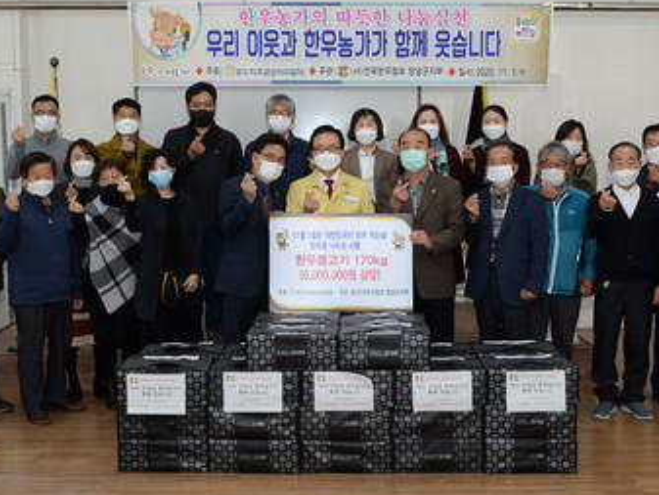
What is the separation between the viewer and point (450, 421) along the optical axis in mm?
3785

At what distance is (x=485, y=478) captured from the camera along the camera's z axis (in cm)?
377

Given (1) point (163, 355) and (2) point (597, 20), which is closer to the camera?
(1) point (163, 355)

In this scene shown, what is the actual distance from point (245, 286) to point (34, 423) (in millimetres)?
1352

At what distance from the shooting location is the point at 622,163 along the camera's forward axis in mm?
4273

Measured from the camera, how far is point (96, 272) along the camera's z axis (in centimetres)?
476

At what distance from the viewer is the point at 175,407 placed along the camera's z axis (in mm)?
3796

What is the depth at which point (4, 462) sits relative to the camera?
4.06 metres

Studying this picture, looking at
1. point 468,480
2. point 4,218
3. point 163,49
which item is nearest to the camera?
point 468,480

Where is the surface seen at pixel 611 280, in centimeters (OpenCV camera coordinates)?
(146, 17, 448)

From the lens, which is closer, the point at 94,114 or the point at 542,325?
the point at 542,325

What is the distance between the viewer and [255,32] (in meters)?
6.50

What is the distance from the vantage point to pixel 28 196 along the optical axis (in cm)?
456

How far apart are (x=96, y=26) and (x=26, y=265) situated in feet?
10.7

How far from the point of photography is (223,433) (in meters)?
3.84

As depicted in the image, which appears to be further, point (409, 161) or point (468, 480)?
point (409, 161)

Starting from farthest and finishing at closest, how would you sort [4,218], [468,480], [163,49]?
1. [163,49]
2. [4,218]
3. [468,480]

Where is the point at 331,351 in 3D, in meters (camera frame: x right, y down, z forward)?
(0.01, 0.44, 3.74)

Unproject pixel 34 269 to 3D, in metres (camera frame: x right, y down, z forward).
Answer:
(-1.53, 0.11, 4.57)

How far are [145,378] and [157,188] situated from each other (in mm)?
1178

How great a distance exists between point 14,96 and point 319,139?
365 centimetres

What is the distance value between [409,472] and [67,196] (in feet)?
7.65

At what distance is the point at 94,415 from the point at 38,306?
683 millimetres
